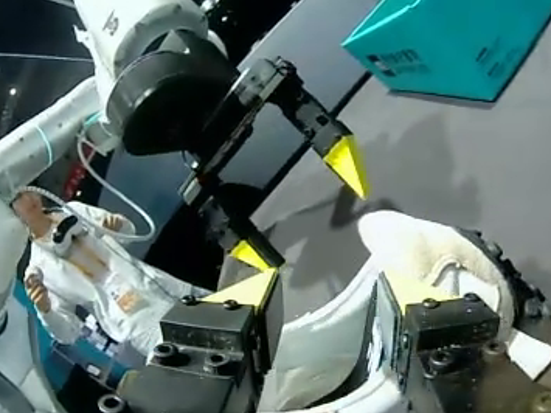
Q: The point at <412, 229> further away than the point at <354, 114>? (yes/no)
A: no
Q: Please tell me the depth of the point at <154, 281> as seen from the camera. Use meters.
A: Looks like 1.228 meters.
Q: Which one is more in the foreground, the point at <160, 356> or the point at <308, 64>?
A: The point at <160, 356>.
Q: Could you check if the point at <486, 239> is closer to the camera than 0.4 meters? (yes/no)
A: yes
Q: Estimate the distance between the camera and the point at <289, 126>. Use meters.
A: Looks like 2.519 meters.
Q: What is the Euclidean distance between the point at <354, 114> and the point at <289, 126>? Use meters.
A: About 1.817 meters.
